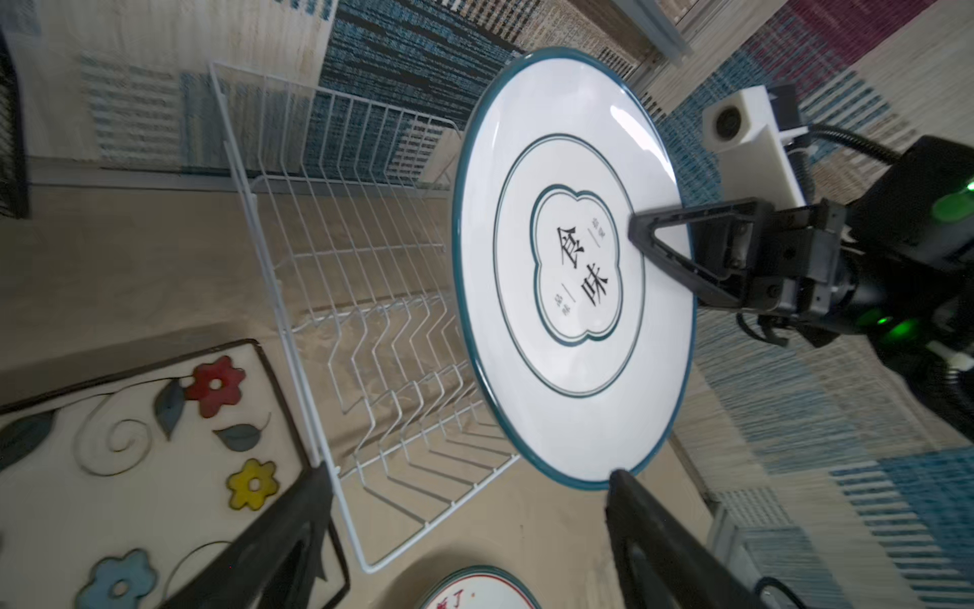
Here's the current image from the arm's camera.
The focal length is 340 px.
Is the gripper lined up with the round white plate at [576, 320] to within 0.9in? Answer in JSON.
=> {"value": false}
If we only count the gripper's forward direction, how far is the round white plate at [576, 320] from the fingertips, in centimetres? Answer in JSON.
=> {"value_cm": 9.1}
